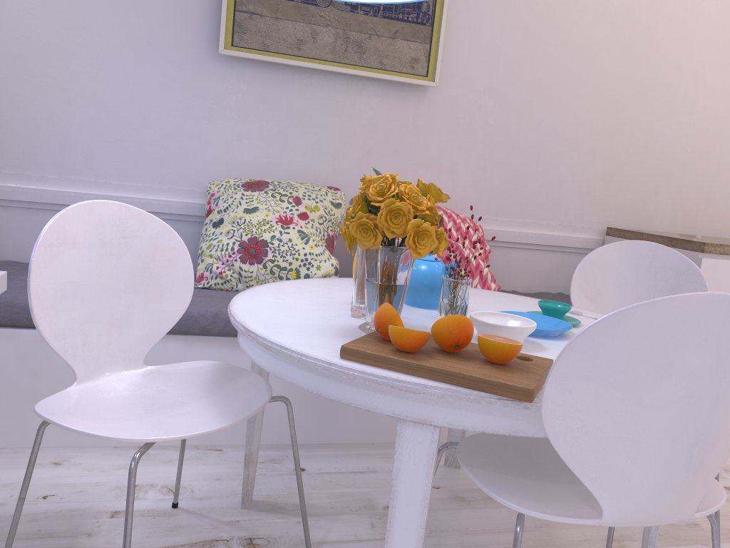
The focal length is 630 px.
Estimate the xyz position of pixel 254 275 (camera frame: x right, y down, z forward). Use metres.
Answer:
(-0.41, 0.00, 2.35)

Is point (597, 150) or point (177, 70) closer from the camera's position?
point (177, 70)

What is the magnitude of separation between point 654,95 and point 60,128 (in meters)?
2.82

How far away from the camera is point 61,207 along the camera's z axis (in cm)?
259

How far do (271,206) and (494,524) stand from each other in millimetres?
1393

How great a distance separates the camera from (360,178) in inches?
114

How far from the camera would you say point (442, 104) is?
2951mm

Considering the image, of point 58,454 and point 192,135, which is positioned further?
point 192,135

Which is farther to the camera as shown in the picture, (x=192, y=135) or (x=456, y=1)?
(x=456, y=1)

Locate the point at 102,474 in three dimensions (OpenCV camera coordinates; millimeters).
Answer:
(-786, 601, 1892)

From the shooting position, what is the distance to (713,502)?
115 centimetres

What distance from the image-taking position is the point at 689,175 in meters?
3.38

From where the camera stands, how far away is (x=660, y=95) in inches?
128

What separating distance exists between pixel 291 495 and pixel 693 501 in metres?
1.17

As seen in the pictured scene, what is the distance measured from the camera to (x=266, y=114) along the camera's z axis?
275 cm

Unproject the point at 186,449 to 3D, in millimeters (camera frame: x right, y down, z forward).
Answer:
(-597, 587, 2113)

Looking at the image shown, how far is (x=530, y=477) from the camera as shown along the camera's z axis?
3.90 feet

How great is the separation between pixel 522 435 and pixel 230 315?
69 centimetres

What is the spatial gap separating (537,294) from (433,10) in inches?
55.7

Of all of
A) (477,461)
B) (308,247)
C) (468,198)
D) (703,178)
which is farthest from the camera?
(703,178)

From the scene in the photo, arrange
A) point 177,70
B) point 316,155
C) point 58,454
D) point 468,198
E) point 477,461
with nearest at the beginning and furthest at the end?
point 477,461, point 58,454, point 177,70, point 316,155, point 468,198

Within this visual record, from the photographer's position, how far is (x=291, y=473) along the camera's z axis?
2028mm

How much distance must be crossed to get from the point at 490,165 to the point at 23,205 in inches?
81.5
